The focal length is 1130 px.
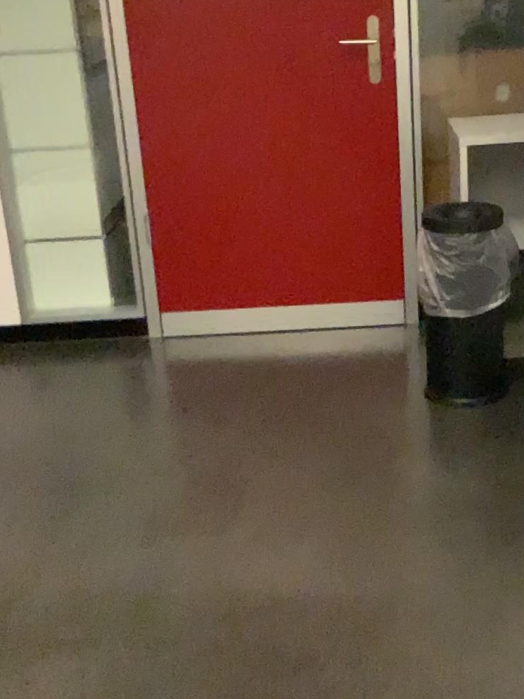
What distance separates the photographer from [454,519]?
284cm

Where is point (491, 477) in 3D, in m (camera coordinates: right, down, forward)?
(0.62, 0.35, 3.03)

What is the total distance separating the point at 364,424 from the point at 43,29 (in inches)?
74.7

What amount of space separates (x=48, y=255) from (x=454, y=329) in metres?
1.70

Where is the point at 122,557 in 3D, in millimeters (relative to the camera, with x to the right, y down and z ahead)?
(-341, 508, 2817)

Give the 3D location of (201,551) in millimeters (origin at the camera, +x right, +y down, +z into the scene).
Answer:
(-147, 495, 2806)

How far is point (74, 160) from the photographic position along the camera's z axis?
14.0ft

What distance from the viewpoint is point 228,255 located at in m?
4.24

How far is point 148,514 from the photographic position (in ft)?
9.88

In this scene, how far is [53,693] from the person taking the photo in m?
2.32

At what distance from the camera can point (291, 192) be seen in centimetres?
412

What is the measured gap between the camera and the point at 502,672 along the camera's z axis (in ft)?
7.37

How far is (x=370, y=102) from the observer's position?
3965 mm

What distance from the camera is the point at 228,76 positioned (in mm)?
3986
